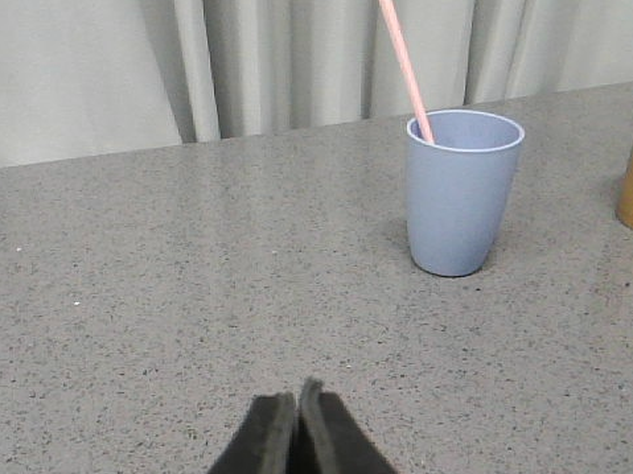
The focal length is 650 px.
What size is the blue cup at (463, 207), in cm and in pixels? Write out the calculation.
Physical size ≈ 12.0 cm
Endpoints: (461, 275), (466, 110)
Size in pixels = √((466 - 461)² + (275 - 110)²) = 165 px
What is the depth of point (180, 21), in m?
0.659
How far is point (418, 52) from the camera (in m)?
0.767
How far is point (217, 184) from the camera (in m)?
0.630
